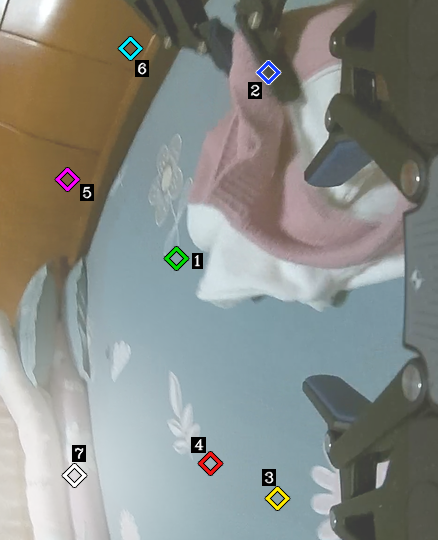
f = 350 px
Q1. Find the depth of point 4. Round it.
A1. ~36 cm

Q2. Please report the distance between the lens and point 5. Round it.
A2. ~94 cm

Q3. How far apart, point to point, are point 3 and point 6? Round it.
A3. ~88 cm

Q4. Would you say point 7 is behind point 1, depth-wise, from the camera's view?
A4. yes

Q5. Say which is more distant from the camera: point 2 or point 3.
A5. point 3

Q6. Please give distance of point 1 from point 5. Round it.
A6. ~62 cm

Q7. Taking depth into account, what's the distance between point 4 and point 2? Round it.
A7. ~38 cm

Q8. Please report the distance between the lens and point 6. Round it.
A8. ~69 cm

